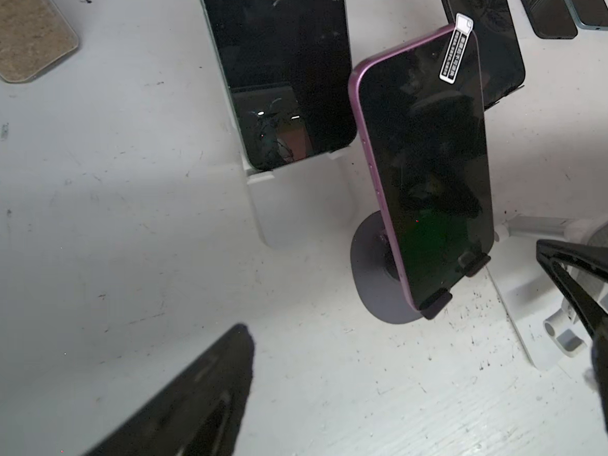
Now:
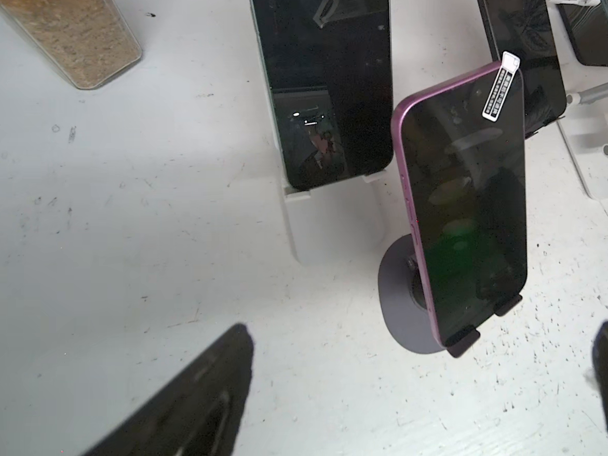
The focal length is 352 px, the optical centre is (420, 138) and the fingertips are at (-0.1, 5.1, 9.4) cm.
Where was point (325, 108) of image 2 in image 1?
[282, 85]
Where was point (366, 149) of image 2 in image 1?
[329, 125]
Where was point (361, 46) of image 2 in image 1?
[315, 18]
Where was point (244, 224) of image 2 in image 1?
[206, 212]
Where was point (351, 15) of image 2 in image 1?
out of view
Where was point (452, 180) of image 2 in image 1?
[414, 146]
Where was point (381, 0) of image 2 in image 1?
out of view
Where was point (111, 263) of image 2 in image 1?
[62, 263]
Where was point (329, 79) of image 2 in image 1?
[285, 53]
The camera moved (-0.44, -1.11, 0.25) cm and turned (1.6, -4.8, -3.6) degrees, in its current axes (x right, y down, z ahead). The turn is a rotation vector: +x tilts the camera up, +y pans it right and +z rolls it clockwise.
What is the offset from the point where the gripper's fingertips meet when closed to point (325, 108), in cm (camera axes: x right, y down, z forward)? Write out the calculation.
Match in image 1: (282, 85)
Lens distortion: small
Corrected for the turn = (282, 85) rotated by (-1.6, 4.8, 3.6) degrees = (319, 89)
Parallax in y = 89 - 108 = -19 px
Pixels from centre = 89 - 138 = -49 px
Depth = (focal length * move down - pixels from centre * move ahead) / parallax = (352 * (-1.11) - (-49) * 0.25) / (-19) = (-390.72 - (-12.25)) / (-19) = -378.47 / (-19) = 19.9 cm
Right of the camera = (x - centre x) * depth / focal length = (325 - 420) * 19.9 / 352 = -5.4 cm
Down from the camera = (y - centre y) * depth / focal length = (108 - 138) * 19.9 / 352 = -1.7 cm
Offset = (right, down, depth) - fingertips = (-5.4, -1.7, 19.9) - (-0.1, 5.1, 9.4) = (-5.3, -6.8, 10.5) cm
Between the fingers? no
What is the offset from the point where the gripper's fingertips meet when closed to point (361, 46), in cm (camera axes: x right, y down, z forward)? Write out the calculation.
Match in image 1: (315, 18)
Lens distortion: small, but non-square pixels can throw off triangulation
Estimated depth ~ 19.9 cm
Right of the camera ~ -3.3 cm
Down from the camera ~ -4.9 cm
Offset = (right, down, depth) - fingertips = (-3.3, -4.9, 19.9) - (-0.1, 5.1, 9.4) = (-3.2, -10.0, 10.5) cm
Between the fingers? no
